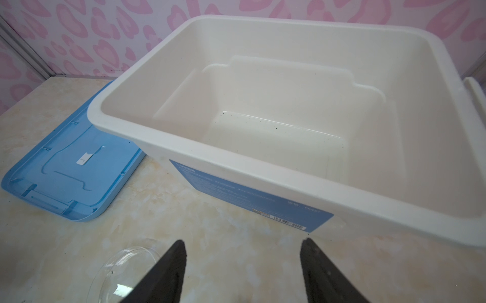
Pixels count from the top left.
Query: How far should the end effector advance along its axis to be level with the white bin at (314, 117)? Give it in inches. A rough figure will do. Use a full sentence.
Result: The forward distance from the fingertips along the approach axis to the white bin at (314, 117) is 10 in.
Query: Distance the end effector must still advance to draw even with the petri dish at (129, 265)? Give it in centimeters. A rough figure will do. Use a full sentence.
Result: The along-axis distance from the fingertips to the petri dish at (129, 265) works out to 9 cm.
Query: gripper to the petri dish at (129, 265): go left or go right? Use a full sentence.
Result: With the gripper as reference, the petri dish at (129, 265) sits to the left.
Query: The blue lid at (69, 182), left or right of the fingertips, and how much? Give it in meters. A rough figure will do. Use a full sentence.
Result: The left-right offset of the blue lid at (69, 182) with respect to the end effector is 0.32 m left.
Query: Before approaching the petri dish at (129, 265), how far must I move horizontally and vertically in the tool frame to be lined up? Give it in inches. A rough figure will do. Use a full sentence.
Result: The sideways and vertical offset from the gripper's axis to the petri dish at (129, 265) is 6 in left and 6 in down.
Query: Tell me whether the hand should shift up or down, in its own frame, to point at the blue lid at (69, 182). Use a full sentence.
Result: To aim directly at the blue lid at (69, 182), the end effector must shift, in its own frame, down.
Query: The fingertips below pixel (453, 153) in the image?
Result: Yes.
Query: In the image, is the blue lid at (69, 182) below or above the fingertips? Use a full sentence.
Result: In the image, the blue lid at (69, 182) is above the fingertips.
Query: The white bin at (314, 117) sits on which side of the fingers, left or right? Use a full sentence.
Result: To reach the white bin at (314, 117), the hand has to go right.
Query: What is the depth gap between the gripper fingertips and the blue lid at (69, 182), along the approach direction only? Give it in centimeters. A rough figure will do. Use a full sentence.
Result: The axial distance from the jaws to the blue lid at (69, 182) is 21 cm.
